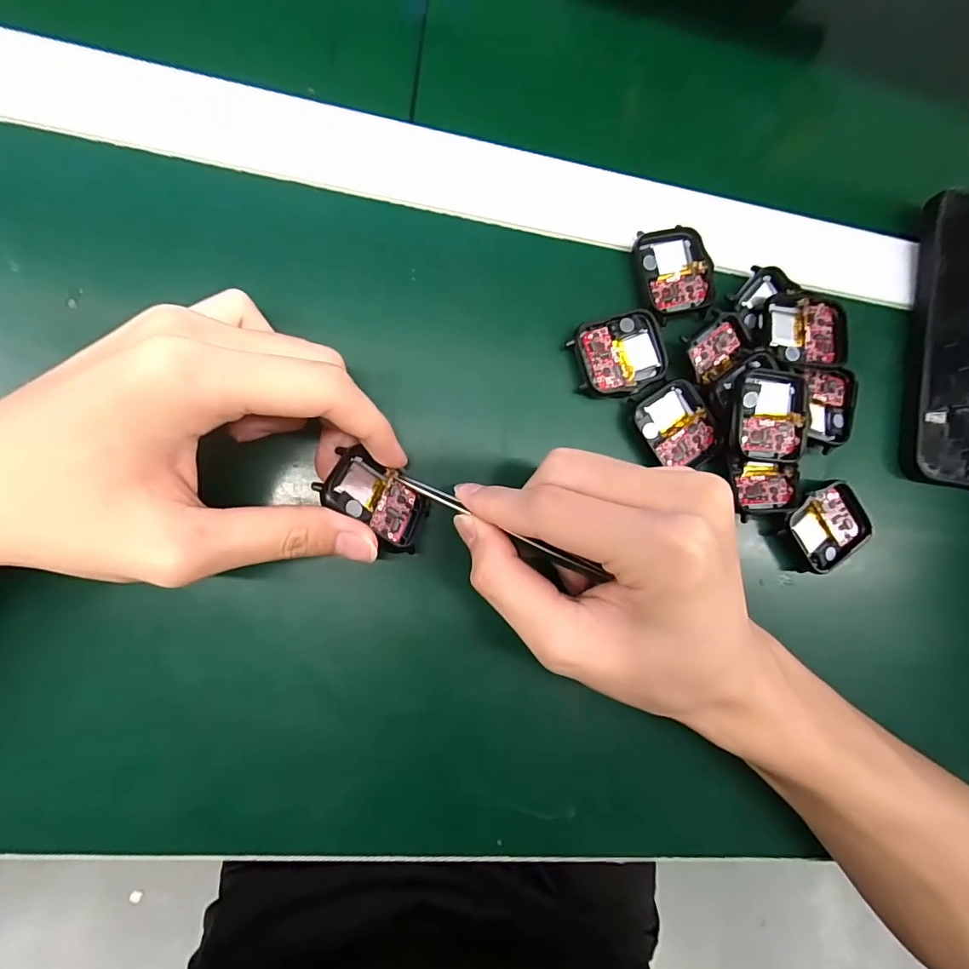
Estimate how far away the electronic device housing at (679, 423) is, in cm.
23.5
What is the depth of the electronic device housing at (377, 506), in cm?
20.4
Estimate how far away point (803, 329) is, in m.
0.236
